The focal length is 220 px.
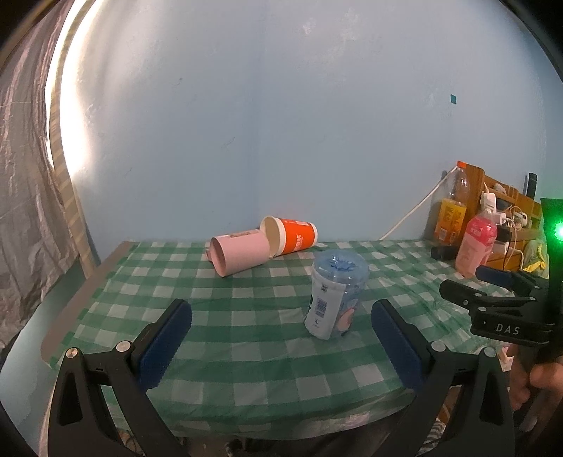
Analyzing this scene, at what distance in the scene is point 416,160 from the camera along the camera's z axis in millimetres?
492

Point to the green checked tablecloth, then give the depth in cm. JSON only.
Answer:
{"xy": [246, 338], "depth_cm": 26.6}

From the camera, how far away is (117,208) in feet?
1.47

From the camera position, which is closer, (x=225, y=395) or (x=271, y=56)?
(x=225, y=395)

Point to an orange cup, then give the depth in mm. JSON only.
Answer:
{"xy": [290, 236], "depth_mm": 441}

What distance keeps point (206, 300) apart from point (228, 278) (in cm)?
7.1

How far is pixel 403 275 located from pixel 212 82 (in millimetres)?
595

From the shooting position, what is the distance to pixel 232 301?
331 millimetres

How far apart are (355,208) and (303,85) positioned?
328mm

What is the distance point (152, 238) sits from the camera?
1.624ft

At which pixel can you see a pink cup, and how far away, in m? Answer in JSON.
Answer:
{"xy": [241, 255], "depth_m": 0.376}

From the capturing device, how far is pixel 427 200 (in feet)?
1.78

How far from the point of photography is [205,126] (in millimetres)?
408

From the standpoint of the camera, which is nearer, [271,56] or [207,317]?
[207,317]

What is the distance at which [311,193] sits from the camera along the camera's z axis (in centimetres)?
50.2

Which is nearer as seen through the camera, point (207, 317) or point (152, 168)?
point (207, 317)

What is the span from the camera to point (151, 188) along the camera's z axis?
1.459 feet

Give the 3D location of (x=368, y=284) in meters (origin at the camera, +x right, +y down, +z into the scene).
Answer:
(0.172, 0.094, 0.389)

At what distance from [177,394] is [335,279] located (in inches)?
8.82

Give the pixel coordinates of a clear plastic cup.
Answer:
[334, 295]

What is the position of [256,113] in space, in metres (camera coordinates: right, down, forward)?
(-0.051, -0.267, 0.412)
